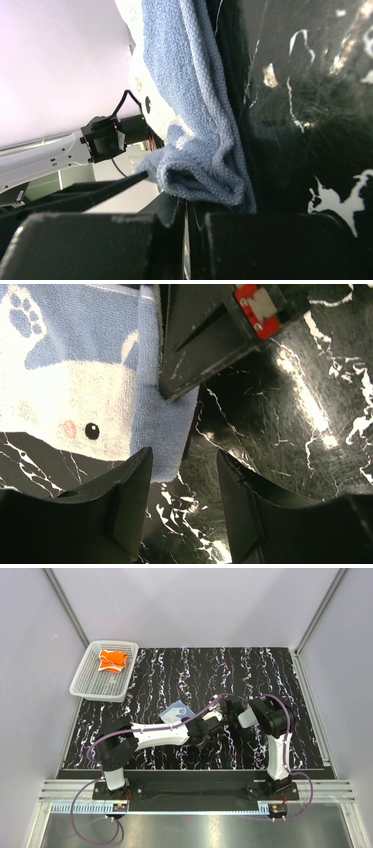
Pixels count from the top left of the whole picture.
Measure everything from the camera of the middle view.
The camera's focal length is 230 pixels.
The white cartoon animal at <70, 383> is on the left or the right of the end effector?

left

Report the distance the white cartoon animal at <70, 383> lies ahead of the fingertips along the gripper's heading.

2.1 in

